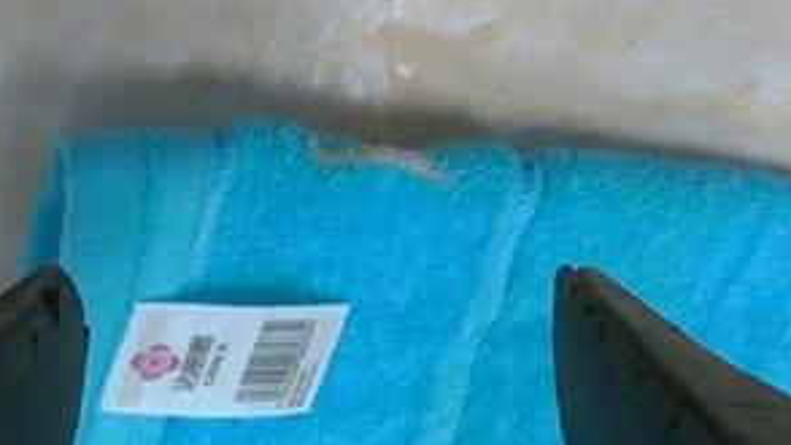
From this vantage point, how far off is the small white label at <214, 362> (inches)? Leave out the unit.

9.5

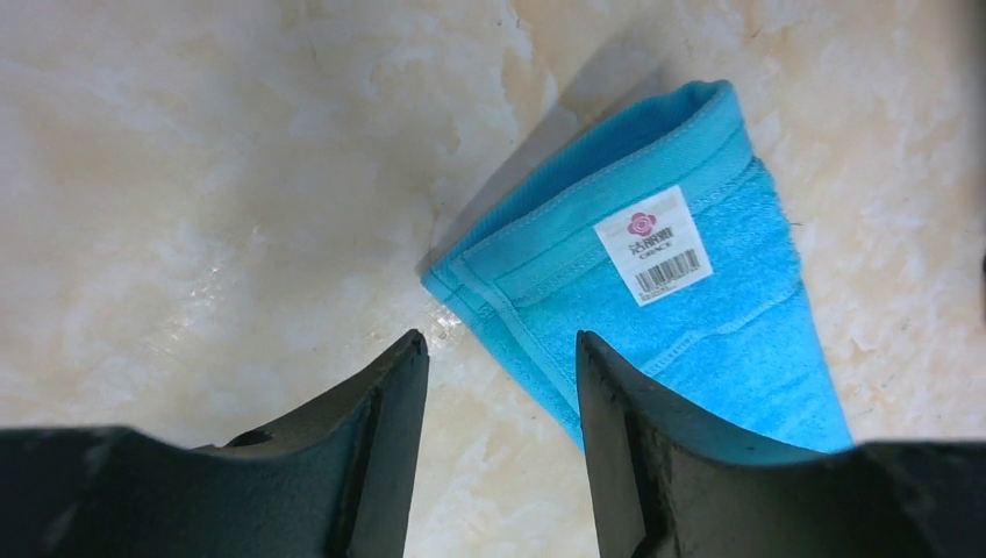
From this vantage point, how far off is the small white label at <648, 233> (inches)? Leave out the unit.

6.7

